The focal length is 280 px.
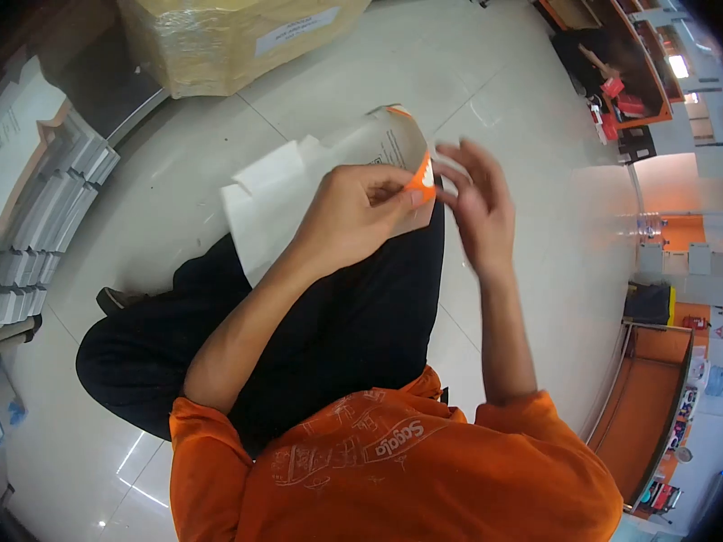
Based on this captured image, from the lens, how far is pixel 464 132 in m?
0.965

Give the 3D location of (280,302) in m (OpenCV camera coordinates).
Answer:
(-0.068, 0.026, 0.226)

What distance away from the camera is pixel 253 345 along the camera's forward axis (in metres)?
0.249

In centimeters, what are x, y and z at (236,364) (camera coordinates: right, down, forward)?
(-12.3, 9.3, 24.3)

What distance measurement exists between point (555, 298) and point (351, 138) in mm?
890

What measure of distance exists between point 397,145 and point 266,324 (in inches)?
8.93

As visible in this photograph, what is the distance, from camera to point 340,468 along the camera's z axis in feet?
0.806

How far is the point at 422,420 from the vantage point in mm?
253

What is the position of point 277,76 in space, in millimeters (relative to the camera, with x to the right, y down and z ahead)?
(-177, -423, 472)

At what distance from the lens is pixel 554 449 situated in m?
0.162

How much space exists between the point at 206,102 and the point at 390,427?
0.638 meters

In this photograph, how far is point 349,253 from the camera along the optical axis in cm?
22.0

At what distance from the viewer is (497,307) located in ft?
0.943

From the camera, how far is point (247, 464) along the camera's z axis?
0.232 meters

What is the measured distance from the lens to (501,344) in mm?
296
